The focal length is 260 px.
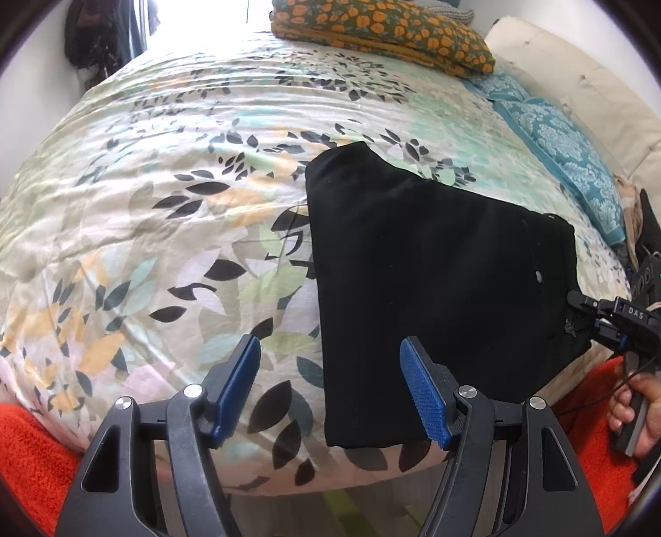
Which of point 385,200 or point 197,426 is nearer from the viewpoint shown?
point 197,426

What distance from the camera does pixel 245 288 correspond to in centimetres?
19.1

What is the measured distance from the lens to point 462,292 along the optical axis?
0.178m

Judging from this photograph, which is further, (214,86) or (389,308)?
(214,86)

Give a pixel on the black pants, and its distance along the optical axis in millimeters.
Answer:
(436,281), 181 millimeters

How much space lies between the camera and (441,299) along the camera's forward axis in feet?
0.575

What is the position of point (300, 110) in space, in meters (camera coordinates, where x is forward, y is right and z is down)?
(0.365, -0.048, -0.260)

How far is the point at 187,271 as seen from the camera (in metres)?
0.188

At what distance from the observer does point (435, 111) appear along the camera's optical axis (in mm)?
509

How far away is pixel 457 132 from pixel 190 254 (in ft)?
1.837

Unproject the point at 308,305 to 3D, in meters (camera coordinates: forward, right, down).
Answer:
(0.193, -0.017, 0.028)

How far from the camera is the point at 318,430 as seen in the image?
149 millimetres

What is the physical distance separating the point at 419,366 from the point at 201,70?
72.1 centimetres

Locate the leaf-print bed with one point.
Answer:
(165,197)

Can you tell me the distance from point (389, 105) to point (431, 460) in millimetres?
589

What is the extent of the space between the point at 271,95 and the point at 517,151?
62.9cm

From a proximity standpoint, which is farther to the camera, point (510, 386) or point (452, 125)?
point (452, 125)

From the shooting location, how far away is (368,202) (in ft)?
0.674

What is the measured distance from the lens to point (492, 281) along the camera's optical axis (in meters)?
0.184
